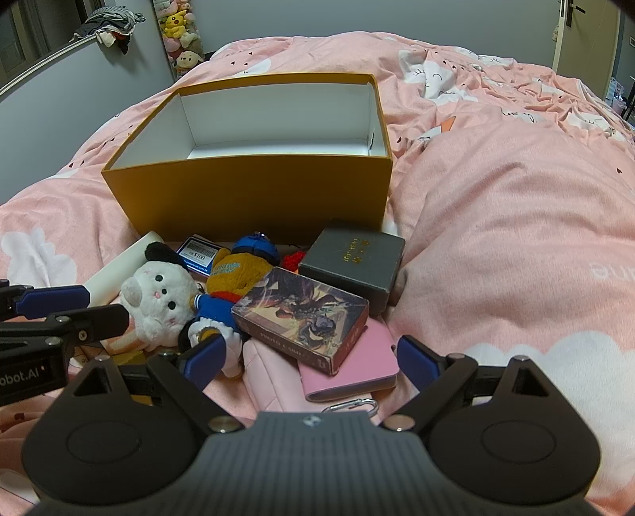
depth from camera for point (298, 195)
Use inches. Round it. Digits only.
11
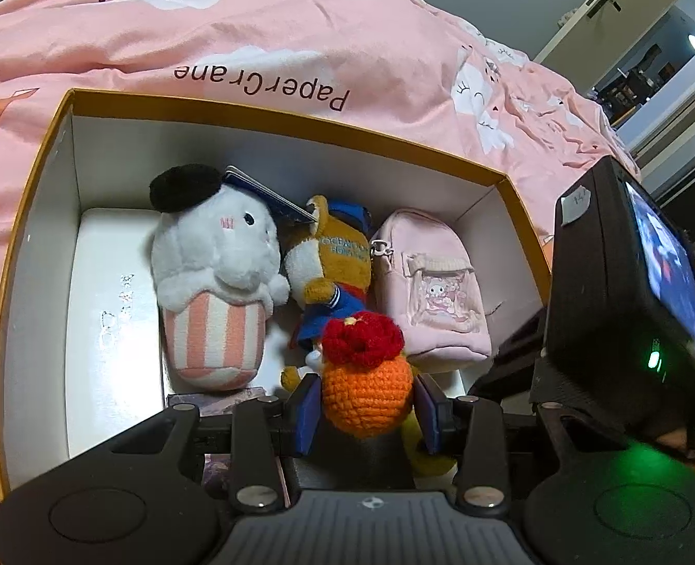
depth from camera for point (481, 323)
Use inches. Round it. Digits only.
10
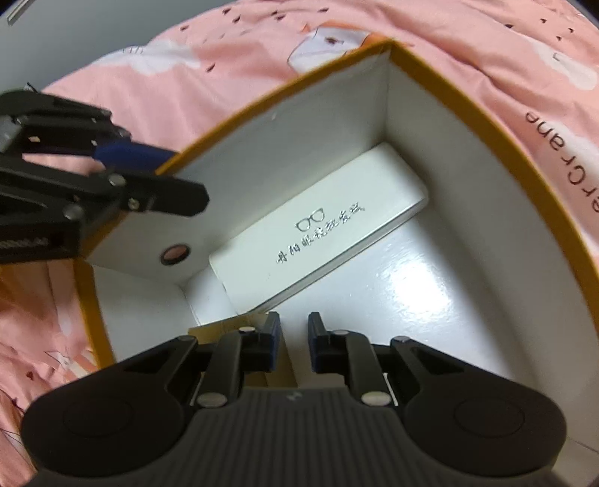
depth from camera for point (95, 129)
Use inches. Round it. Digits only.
4
